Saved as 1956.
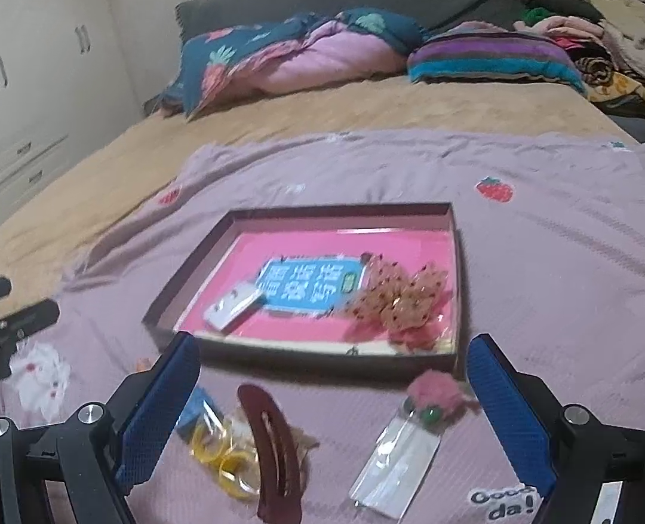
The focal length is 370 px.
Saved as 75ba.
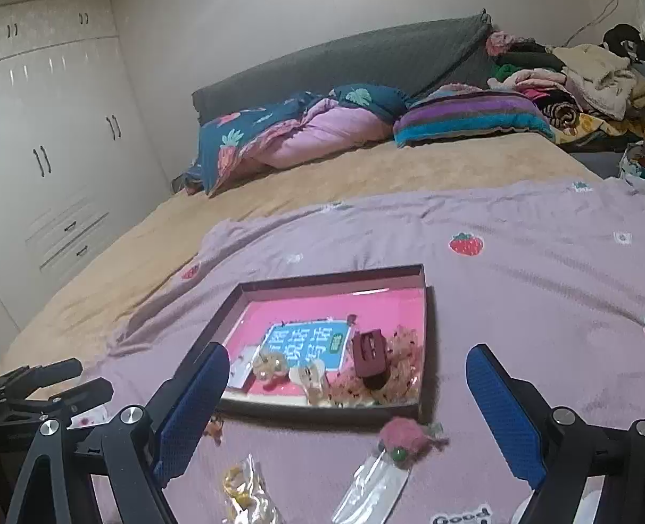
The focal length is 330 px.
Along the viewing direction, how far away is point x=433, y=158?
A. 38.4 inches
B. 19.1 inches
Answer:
A
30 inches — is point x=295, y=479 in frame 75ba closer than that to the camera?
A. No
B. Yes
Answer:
B
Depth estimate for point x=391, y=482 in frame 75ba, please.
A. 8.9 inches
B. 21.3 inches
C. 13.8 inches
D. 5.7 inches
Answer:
A
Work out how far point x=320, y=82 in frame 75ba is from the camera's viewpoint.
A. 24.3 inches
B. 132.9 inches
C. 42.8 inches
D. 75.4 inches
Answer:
D
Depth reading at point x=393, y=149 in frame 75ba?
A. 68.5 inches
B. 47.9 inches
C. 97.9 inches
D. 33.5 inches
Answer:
B
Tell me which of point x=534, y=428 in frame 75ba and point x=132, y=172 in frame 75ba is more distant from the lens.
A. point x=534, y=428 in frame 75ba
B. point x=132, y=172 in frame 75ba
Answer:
B
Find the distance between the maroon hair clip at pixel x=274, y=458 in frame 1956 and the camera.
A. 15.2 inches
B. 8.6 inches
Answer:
B
